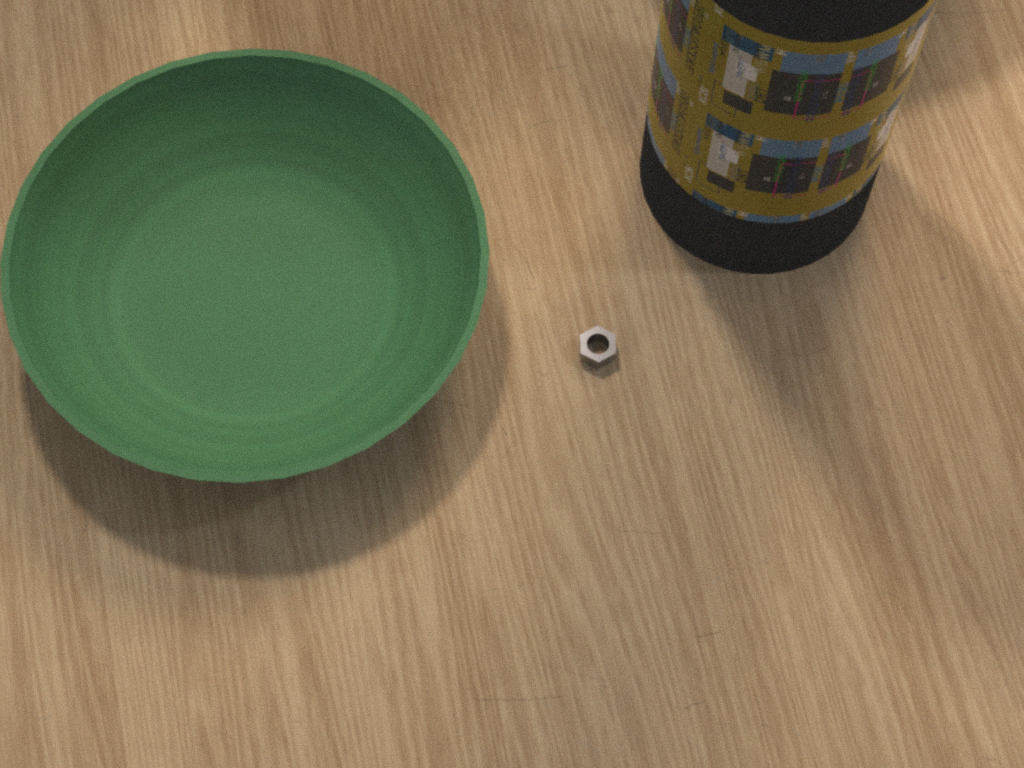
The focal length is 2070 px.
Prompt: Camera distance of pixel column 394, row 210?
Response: 76.7 cm

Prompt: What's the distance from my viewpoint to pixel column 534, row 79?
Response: 80.4 cm

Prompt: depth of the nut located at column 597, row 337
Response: 75.6 cm

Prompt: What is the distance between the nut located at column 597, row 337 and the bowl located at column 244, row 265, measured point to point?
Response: 13.3 cm

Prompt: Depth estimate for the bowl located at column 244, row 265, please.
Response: 76.5 cm

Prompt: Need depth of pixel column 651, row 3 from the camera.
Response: 81.9 cm

